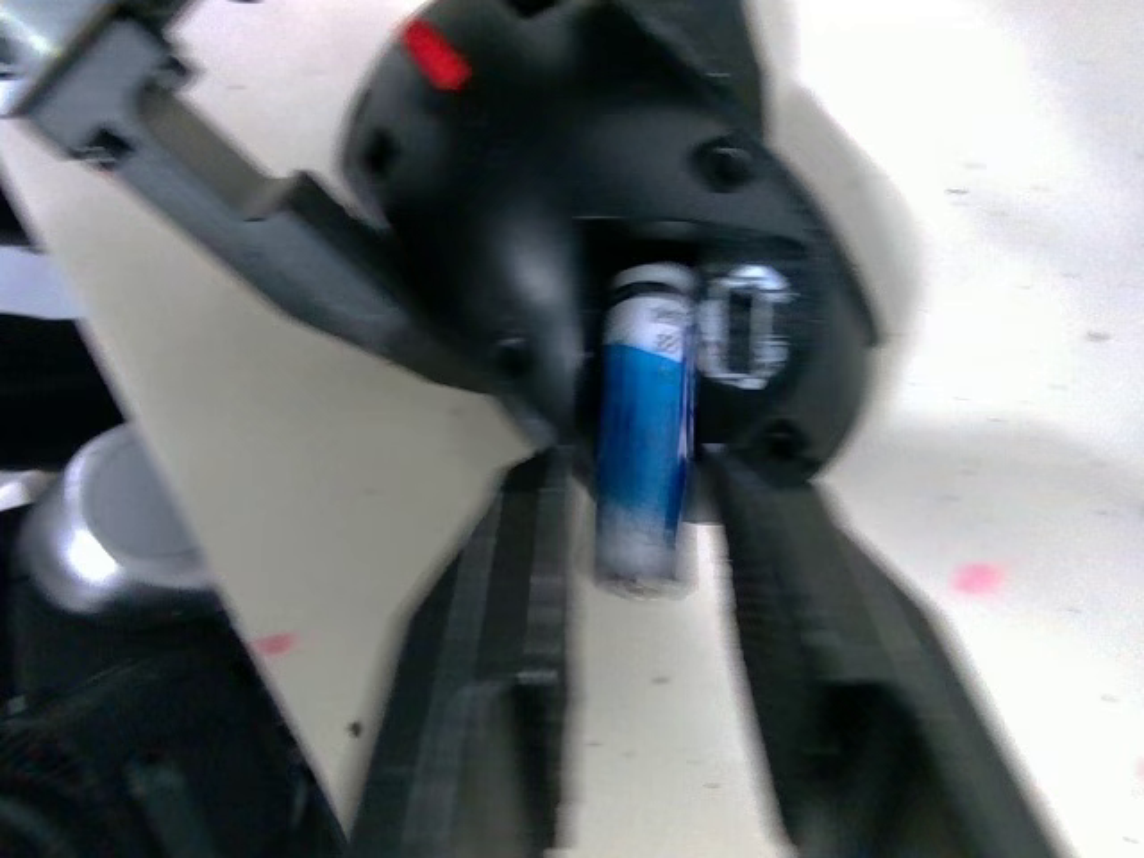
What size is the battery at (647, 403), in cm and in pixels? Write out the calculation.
Physical size ≈ 4.0 cm
Edges: (633, 584), (657, 294)
Apparent size = √((657 - 633)² + (584 - 294)²) = 291 px
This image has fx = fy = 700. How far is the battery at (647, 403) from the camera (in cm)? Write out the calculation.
Depth = focal length · physical size / apparent size = 700 · 4.0 / 291 = 9.6 cm
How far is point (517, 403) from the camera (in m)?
0.105
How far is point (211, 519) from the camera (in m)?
0.146
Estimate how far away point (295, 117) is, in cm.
14.5
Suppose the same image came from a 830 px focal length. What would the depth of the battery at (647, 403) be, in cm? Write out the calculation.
Depth = focal length · physical size / apparent size = 830 · 4.0 / 291 = 11.4 cm
